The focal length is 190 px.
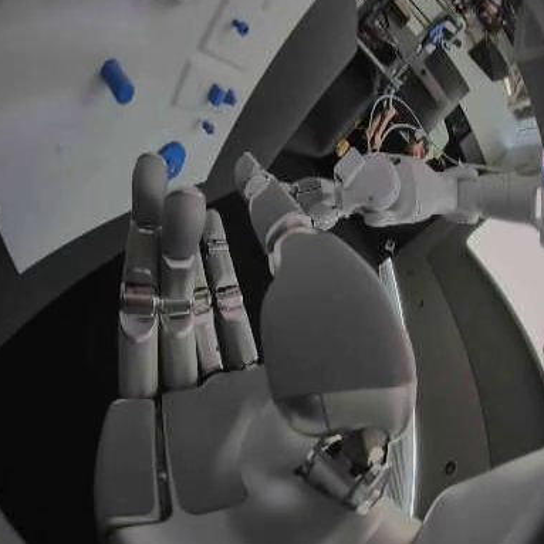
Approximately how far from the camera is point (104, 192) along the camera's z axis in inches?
7.35

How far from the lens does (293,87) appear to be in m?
0.40

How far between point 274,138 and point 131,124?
54.2 centimetres

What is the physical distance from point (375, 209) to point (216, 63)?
0.29m

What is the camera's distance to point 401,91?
84.9 cm

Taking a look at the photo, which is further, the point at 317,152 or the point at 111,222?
the point at 317,152

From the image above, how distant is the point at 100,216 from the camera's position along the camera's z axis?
0.21 m

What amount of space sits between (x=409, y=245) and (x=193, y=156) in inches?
110.36

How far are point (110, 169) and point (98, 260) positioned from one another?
0.611 ft

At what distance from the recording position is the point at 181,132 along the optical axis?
0.24 m

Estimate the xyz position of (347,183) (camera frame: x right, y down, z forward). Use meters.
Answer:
(0.122, -0.111, 0.283)

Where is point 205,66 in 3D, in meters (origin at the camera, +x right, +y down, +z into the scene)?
(-0.080, -0.205, 0.174)

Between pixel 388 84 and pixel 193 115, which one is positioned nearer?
pixel 193 115

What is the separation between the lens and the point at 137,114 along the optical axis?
15.2 centimetres

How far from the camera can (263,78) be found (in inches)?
11.50

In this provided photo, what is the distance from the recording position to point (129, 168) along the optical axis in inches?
7.93

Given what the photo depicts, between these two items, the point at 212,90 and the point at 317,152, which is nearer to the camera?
the point at 212,90
